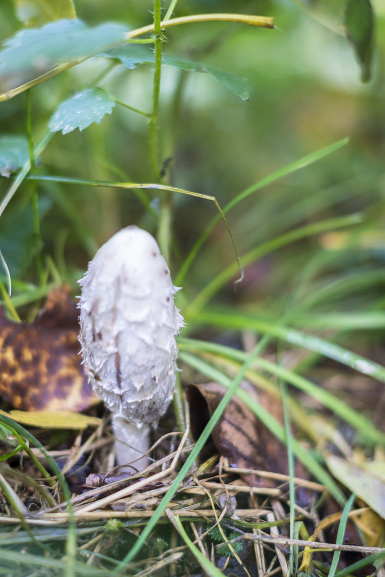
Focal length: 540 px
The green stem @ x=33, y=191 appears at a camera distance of 11.8 inches.
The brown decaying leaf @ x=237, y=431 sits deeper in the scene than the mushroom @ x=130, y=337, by 2.4 inches.
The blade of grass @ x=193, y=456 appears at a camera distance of 9.9 inches.
